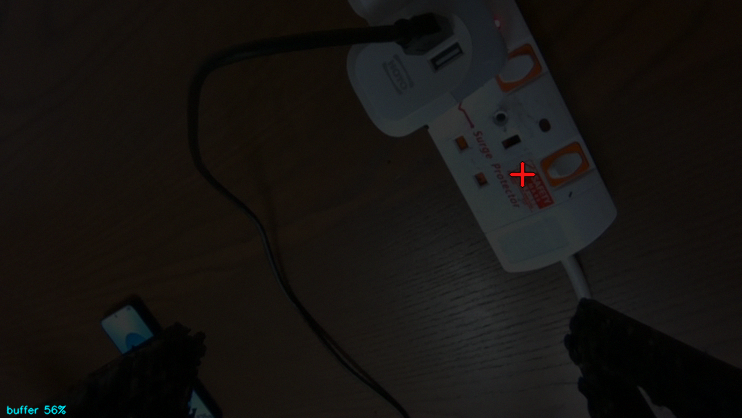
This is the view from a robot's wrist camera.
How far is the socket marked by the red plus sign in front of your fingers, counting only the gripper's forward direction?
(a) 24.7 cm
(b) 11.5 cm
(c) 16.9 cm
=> (b) 11.5 cm
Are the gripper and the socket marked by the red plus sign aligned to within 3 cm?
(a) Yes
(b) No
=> (b) No
